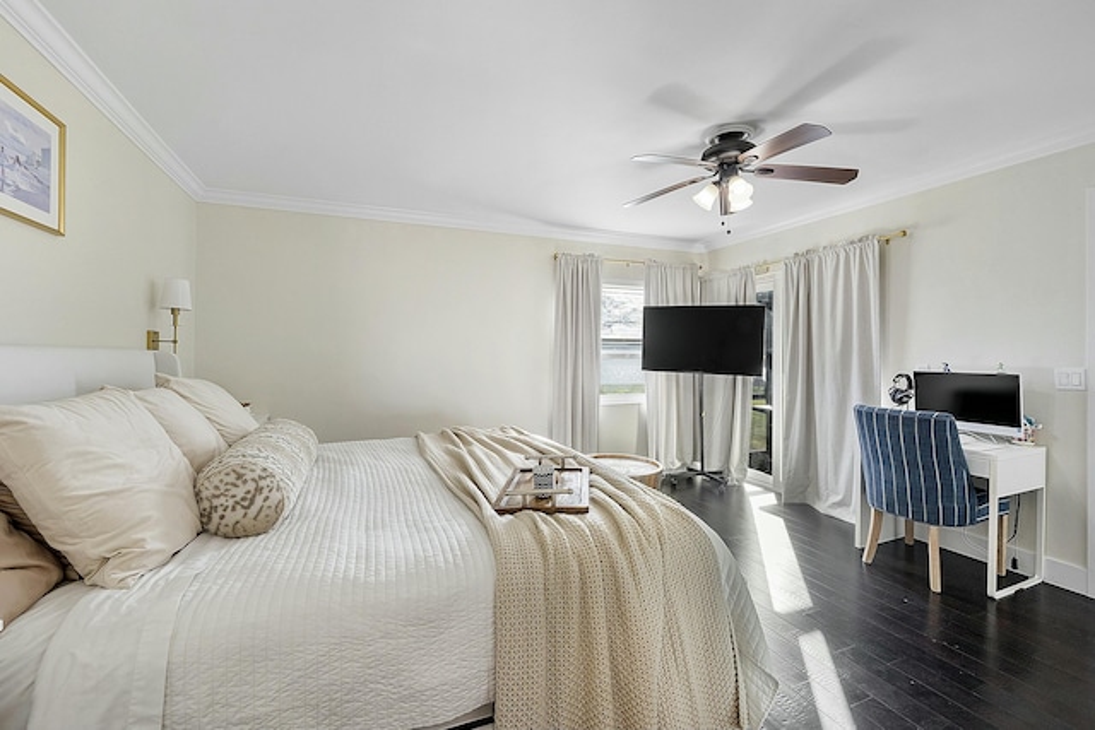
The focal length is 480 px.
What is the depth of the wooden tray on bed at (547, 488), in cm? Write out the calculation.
Opposite edges: (496, 497), (590, 497)
Physical span ≈ 34.7 cm
Span in pixels = 590 - 496 = 94 px
Distance from the camera = focal length × physical span / span in pixels = 480 × 34.7 / 94 = 177.2 cm
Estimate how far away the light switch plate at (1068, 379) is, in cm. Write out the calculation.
Opposite edges: (1054, 379), (1085, 379)
Physical span ≈ 17.4 cm
Span in pixels = 1085 - 1054 = 31 px
Distance from the camera = focal length × physical span / span in pixels = 480 × 17.4 / 31 = 269.4 cm
